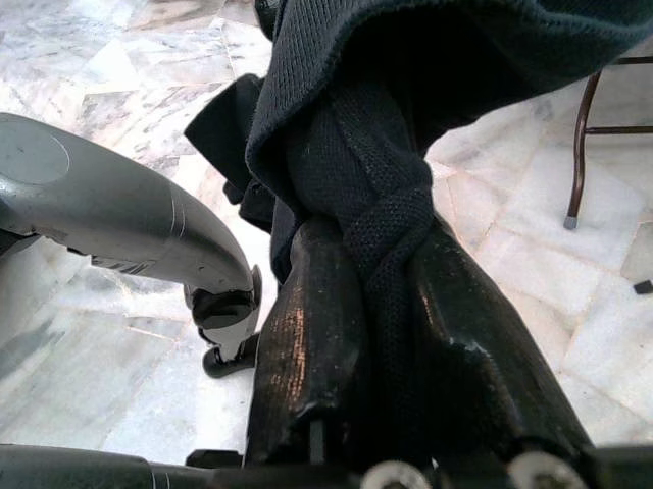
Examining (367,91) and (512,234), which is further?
(512,234)

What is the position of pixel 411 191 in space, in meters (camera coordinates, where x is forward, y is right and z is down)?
(0.070, 0.015, -0.008)

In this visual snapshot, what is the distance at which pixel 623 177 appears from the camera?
1018 millimetres

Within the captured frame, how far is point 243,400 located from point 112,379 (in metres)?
0.285

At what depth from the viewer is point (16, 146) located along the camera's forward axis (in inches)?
10.37

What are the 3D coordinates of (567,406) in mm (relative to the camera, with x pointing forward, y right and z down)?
(72, 43, 30)

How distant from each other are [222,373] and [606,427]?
72.7 centimetres

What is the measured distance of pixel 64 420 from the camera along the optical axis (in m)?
0.821

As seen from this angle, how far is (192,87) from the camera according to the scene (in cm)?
130.5

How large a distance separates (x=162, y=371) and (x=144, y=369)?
1.63 inches

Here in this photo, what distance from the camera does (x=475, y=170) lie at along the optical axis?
1067 millimetres

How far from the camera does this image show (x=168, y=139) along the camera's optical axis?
3.900 feet

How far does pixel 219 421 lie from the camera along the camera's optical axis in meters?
0.787

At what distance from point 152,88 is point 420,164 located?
1.446 m

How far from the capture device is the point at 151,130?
121.2 cm

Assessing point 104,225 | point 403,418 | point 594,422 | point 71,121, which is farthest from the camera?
point 71,121

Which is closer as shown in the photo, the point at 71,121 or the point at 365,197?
the point at 365,197

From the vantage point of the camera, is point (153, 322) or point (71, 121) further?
point (71, 121)

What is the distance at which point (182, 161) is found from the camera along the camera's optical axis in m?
1.139

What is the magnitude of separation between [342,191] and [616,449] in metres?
0.062

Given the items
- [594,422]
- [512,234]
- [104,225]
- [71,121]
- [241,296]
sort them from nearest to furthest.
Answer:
[104,225]
[241,296]
[594,422]
[512,234]
[71,121]

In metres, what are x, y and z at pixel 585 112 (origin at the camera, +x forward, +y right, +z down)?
(0.925, 0.587, -0.285)

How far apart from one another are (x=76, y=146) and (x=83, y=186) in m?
0.033
